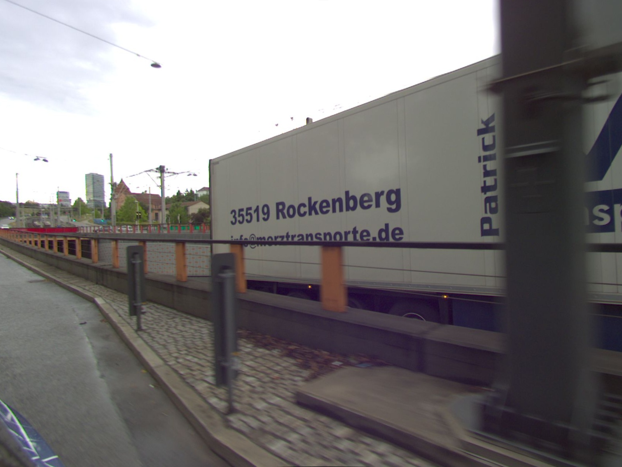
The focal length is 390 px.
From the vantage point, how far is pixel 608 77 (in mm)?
1763

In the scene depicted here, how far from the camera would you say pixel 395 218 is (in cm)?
564

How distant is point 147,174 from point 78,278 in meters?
32.7

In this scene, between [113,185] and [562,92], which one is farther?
[113,185]

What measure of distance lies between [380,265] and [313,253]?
81 cm

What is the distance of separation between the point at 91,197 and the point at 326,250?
203 feet

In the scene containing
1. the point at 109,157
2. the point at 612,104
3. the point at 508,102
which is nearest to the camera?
the point at 508,102

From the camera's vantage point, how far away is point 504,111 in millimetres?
2075

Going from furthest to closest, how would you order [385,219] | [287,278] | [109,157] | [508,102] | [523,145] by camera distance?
1. [109,157]
2. [287,278]
3. [385,219]
4. [508,102]
5. [523,145]

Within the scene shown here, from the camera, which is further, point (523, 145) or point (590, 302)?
point (590, 302)

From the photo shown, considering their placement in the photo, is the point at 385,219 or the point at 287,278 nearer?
the point at 385,219

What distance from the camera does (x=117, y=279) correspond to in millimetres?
9199

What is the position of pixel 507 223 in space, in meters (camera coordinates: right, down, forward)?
(1.10, -0.06, 2.13)

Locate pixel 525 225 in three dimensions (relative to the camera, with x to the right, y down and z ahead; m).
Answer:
(1.30, -0.04, 2.29)

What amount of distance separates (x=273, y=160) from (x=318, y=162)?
129 centimetres

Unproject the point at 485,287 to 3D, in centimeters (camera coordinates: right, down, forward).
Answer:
(215, 65, 470)

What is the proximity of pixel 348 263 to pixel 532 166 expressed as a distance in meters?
2.44

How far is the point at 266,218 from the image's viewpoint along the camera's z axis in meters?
7.97

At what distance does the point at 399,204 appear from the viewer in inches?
220

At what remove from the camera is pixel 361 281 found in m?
6.13

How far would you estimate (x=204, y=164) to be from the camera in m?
9.93

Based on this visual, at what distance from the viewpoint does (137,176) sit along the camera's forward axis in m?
44.5

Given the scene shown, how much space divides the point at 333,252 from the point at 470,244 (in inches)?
60.6
